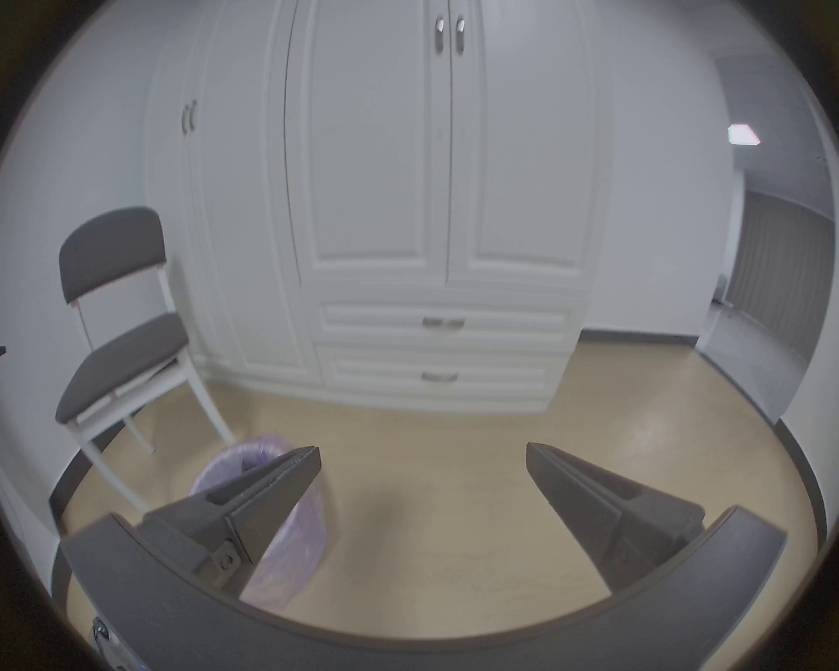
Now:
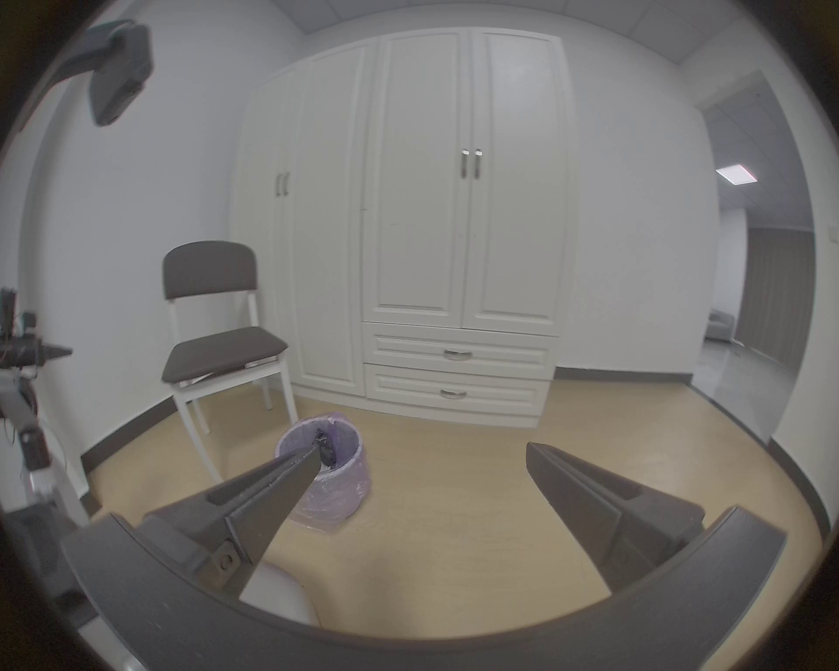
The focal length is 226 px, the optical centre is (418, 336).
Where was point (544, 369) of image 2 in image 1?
[564, 338]
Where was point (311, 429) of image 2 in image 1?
[233, 463]
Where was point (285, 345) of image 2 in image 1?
[186, 341]
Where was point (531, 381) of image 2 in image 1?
[546, 356]
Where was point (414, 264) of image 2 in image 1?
[368, 189]
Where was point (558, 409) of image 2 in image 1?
[567, 382]
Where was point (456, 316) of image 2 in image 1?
[439, 265]
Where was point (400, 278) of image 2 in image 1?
[348, 212]
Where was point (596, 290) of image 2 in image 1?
[609, 236]
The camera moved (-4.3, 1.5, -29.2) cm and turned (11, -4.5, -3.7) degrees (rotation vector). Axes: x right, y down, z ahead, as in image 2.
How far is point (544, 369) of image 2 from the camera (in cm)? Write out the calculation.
Same point in image 1: (564, 338)
Lens distortion: too large to triangulate
Estimated depth: about 82.8 cm
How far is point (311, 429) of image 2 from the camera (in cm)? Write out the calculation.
Same point in image 1: (233, 463)
Lens distortion: too large to triangulate
Estimated depth: about 59.6 cm
